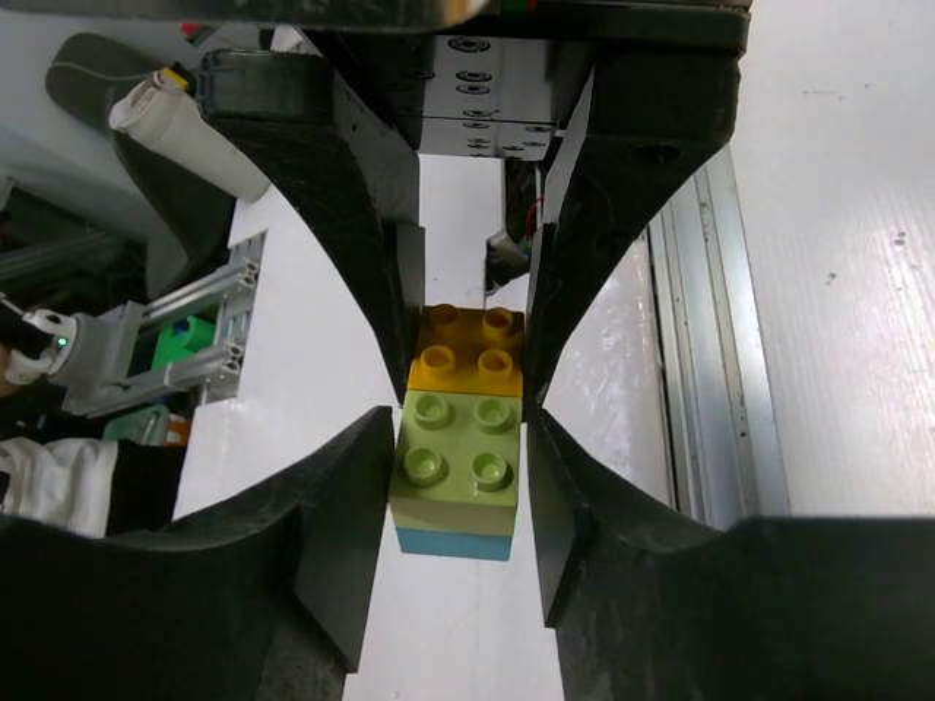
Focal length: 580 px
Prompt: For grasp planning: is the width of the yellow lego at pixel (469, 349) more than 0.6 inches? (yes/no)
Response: Yes

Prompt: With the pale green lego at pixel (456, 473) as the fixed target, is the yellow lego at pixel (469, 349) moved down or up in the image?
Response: down

